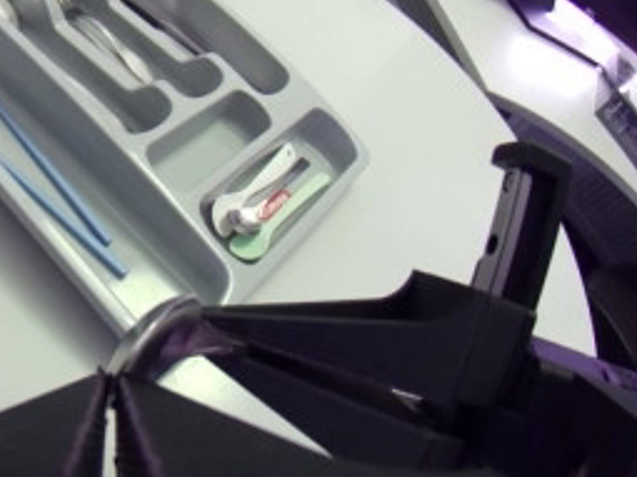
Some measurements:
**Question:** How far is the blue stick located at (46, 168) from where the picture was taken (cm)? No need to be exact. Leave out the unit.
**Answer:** 36

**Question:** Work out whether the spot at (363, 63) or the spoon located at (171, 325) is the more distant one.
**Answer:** spot at (363, 63)

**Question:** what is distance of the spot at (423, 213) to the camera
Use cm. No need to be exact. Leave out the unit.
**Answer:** 56

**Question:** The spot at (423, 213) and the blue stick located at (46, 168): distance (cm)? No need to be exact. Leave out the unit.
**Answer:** 36

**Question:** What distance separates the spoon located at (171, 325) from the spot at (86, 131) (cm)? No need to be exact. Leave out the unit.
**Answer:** 28

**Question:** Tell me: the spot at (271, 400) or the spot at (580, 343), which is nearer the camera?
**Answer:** spot at (271, 400)

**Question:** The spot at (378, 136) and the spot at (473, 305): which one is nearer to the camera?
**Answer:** spot at (473, 305)

